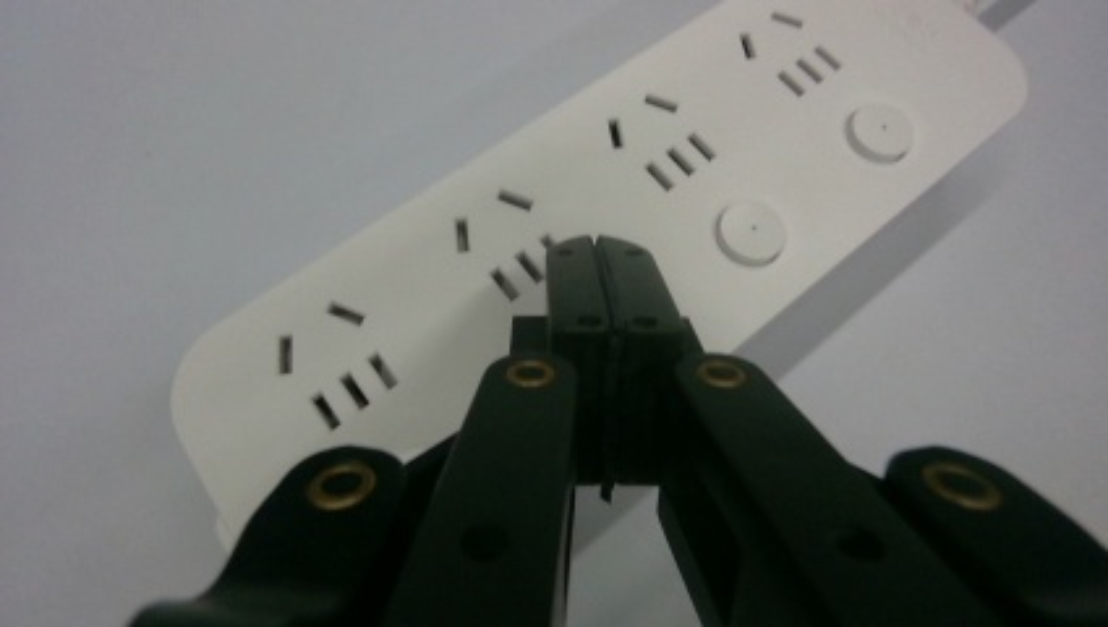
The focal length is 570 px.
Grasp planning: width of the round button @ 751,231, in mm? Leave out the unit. 15
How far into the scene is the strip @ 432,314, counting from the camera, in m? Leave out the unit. 0.114
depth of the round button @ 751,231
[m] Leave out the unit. 0.121
